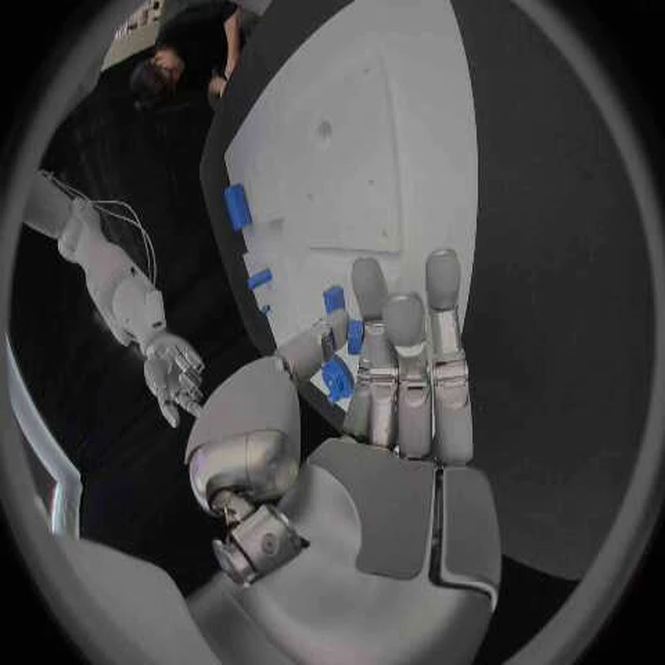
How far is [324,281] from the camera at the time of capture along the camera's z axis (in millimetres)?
201

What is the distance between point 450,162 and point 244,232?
0.359 metres

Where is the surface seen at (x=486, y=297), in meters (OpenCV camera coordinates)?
(0.102, -0.019, 0.101)

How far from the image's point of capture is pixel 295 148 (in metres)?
0.147

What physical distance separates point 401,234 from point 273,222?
0.189m

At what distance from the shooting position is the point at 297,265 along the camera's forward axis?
233 millimetres

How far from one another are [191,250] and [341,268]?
82.0cm

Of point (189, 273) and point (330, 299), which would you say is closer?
point (330, 299)

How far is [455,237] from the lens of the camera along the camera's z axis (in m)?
0.098

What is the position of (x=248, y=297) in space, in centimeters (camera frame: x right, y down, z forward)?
(-24.7, -8.1, 50.4)

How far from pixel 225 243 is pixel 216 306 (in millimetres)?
325

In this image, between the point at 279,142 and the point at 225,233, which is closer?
the point at 279,142

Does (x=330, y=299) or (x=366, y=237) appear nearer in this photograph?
(x=366, y=237)

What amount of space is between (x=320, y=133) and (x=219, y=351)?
85.7 cm

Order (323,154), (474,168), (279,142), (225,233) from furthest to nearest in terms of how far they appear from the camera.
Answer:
1. (225,233)
2. (279,142)
3. (323,154)
4. (474,168)

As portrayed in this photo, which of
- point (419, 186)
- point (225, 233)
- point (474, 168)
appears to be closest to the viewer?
point (474, 168)

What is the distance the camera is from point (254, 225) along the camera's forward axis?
0.283 m

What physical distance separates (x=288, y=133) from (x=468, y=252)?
7.19 inches

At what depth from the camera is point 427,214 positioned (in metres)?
0.104

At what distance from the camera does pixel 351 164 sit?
117mm

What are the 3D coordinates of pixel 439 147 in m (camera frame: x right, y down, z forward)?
(0.063, -0.088, 0.080)

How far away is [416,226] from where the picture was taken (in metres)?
0.113

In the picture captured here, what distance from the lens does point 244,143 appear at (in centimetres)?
20.6
